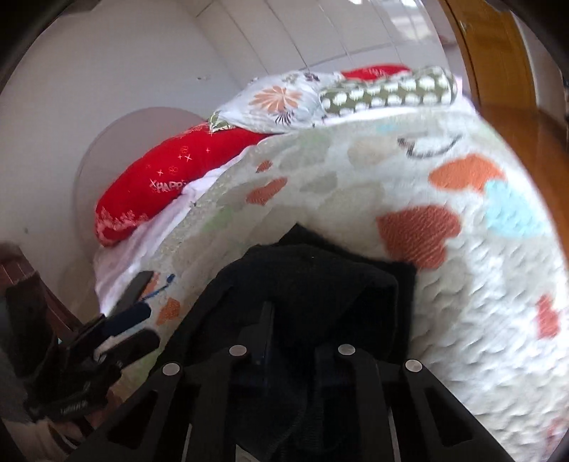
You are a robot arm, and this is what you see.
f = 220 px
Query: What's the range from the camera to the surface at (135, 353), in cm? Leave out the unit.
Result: 11.7
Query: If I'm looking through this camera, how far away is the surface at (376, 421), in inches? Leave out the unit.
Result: 1.7
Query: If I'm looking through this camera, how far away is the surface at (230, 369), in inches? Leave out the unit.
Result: 2.7
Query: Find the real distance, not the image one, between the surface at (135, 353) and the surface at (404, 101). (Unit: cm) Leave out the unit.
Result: 69.2
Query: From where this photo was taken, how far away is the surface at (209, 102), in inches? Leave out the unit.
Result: 67.0
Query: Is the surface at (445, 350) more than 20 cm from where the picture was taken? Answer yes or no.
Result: no
